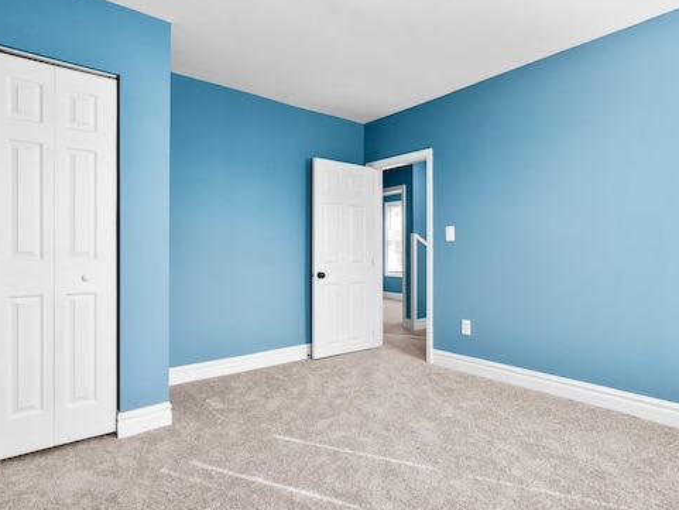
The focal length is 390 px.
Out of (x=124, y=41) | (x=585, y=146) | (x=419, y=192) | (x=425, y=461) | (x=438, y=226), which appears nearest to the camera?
(x=425, y=461)

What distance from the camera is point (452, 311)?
3.66 metres

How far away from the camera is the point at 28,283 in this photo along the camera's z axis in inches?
80.8

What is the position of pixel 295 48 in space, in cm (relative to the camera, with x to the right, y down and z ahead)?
(-32, -152, 288)

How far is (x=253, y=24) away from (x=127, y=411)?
2554 millimetres

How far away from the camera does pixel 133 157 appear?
2.35m

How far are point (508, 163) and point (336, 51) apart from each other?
166 centimetres

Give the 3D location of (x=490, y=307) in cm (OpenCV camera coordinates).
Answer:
(132, 46, 336)

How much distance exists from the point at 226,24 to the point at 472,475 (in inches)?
118

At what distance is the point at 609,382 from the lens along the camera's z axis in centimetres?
265

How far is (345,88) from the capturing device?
357 centimetres

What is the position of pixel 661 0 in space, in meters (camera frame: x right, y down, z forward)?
(1.91, -1.50, 2.30)

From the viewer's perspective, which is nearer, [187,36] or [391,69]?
[187,36]

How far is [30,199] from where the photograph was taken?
6.75 ft

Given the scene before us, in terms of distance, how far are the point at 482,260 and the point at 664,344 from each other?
1376 mm

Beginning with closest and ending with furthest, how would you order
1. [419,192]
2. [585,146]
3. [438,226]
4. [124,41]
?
[124,41] → [585,146] → [438,226] → [419,192]

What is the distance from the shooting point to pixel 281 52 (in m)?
2.95

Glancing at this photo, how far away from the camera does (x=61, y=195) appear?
2.14m

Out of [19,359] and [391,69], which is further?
[391,69]

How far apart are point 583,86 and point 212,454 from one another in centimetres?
341

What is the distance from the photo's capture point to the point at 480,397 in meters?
2.89

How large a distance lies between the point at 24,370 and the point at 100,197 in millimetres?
998

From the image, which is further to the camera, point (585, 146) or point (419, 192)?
point (419, 192)
